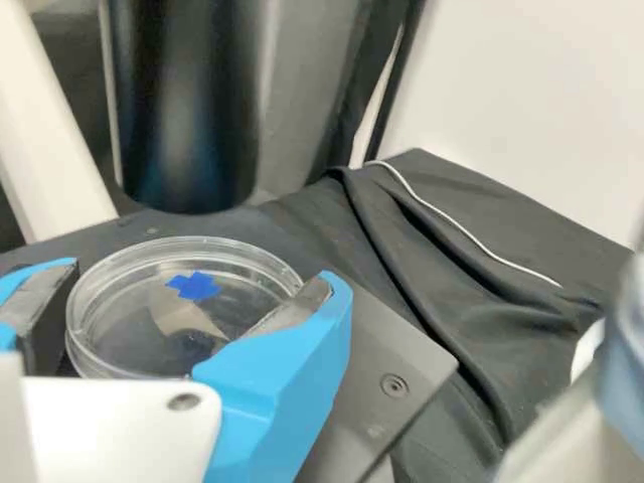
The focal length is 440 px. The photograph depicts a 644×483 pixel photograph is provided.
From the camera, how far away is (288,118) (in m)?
0.787

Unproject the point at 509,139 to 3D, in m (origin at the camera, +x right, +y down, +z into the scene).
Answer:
(0.329, -0.183, 0.792)

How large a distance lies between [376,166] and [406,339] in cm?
55.8

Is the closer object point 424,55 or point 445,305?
point 445,305

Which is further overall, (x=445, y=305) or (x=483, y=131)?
(x=483, y=131)

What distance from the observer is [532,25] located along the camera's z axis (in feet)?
2.324

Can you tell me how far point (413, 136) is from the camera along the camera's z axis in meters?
0.904

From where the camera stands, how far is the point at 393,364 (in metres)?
0.209

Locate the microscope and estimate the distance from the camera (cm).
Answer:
[186,121], 12.0 cm

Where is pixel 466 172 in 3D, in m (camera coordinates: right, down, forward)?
(0.263, -0.129, 0.826)

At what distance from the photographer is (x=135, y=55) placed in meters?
0.112

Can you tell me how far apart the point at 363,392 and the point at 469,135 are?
73.7 cm

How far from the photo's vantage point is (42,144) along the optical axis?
24.2cm

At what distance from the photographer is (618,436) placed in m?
0.064

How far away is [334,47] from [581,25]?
15.08 inches

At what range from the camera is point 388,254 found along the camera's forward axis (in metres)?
0.569

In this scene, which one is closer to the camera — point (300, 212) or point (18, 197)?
point (18, 197)

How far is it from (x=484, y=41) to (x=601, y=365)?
81.1 cm

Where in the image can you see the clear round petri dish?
(106, 277)
